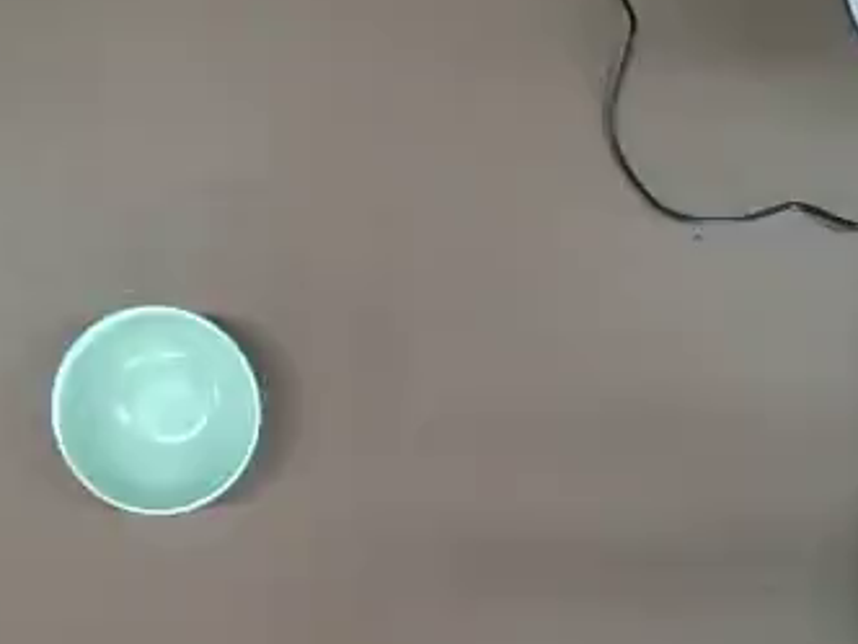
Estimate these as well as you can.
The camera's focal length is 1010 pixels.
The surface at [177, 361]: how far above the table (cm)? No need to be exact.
2
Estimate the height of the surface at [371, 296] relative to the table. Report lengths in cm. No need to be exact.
0
